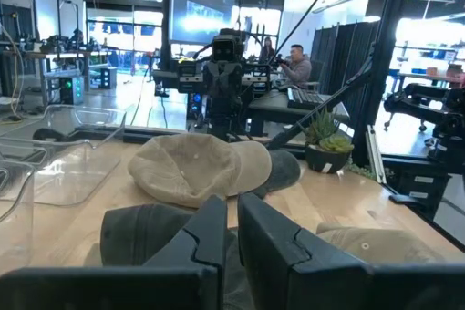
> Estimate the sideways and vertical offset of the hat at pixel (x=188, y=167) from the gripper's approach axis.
left 3.7 cm; down 16.0 cm
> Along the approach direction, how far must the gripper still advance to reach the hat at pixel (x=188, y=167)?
40.0 cm
